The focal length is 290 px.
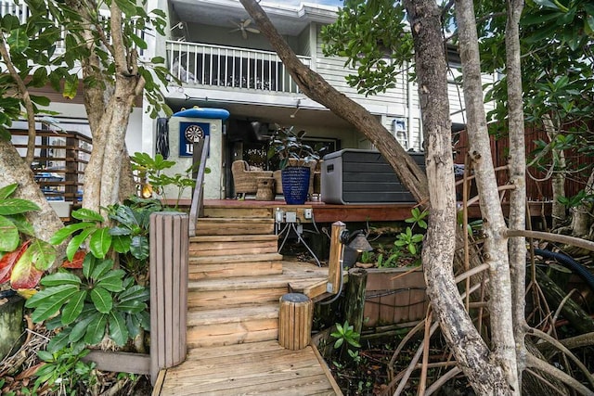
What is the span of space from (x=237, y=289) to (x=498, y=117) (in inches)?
102

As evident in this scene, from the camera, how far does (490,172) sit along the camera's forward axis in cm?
113

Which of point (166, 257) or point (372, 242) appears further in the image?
point (372, 242)

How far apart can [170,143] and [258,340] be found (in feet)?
17.5

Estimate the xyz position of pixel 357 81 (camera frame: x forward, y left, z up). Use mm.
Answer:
(2938, -620, 1192)

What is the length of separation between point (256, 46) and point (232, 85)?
244cm

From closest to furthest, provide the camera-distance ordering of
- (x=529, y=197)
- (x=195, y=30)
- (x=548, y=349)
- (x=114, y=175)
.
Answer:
(x=548, y=349), (x=114, y=175), (x=529, y=197), (x=195, y=30)

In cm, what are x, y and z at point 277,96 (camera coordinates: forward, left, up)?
(679, 47, 238)

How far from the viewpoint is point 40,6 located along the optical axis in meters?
1.93

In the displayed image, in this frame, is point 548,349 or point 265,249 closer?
point 548,349

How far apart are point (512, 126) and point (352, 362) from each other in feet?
7.29

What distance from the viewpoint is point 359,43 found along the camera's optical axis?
2812mm

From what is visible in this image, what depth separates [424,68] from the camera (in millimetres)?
1115

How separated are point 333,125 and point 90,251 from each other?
7711mm

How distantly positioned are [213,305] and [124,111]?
5.71 ft

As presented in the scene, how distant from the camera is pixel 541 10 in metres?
1.25

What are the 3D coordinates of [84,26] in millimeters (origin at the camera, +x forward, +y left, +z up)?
(2438, 1794, 1452)

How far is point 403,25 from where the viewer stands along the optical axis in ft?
9.16

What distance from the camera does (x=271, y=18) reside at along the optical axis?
738 centimetres

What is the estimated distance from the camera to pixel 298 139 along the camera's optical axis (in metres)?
4.22

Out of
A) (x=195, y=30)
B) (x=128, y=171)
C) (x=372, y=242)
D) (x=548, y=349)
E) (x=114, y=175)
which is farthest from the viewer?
(x=195, y=30)

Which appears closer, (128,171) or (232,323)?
(232,323)

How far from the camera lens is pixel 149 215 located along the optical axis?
2178mm
